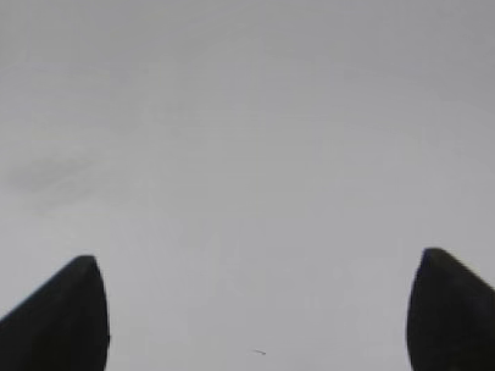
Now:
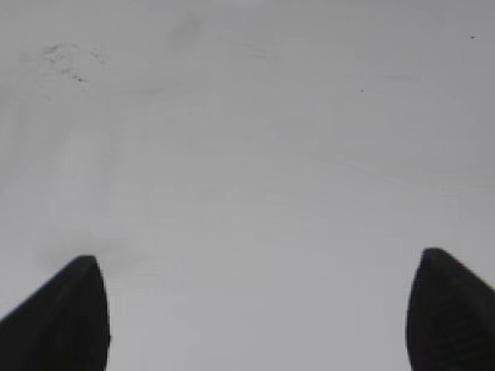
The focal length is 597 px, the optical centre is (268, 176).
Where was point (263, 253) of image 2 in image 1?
[242, 169]
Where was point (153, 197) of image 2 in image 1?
[122, 107]
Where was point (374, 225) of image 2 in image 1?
[358, 136]
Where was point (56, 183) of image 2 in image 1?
[15, 92]
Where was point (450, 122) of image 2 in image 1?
[445, 15]
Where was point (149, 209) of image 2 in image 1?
[118, 121]
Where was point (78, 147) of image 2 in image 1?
[36, 48]
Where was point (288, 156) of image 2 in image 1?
[267, 58]
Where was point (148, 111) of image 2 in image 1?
[111, 4]
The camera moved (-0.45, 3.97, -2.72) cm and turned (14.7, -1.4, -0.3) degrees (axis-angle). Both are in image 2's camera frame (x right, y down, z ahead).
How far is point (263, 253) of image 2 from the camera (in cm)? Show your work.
Same point in image 1: (242, 169)
Lens distortion: small
Without the rotation = (242, 169) rotated by (-14.7, 1.4, 0.3) degrees = (256, 325)
Shift in y = 325 - 253 = 72 px
Pixels from centre = 325 - 176 = 149 px
Depth = (focal length * move down - pixels from centre * move ahead) / shift = (597 * 3.97 - 149 * (-2.72)) / 72 = (2370.09 - (-405.28)) / 72 = 2775.37 / 72 = 38.5 cm
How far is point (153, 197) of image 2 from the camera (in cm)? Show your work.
Same point in image 1: (122, 107)
Lens distortion: small
Without the rotation = (122, 107) rotated by (-14.7, 1.4, 0.3) degrees = (137, 260)
Shift in y = 260 - 197 = 63 px
Pixels from centre = 260 - 176 = 84 px
Depth = (focal length * move down - pixels from centre * move ahead) / shift = (597 * 3.97 - 84 * (-2.72)) / 63 = (2370.09 - (-228.48)) / 63 = 2598.57 / 63 = 41.2 cm
